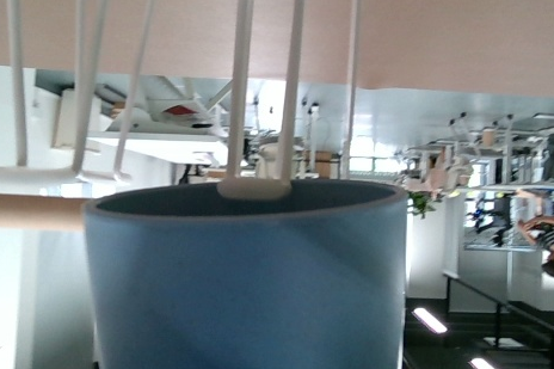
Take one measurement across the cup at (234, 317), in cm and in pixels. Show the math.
Actual size ~ 6.8 cm
Opposite edges: (94, 317), (404, 317)
Size in the image = 404 - 94 = 310 px
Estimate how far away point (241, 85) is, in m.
0.156
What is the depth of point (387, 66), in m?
0.549
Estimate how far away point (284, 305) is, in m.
0.084
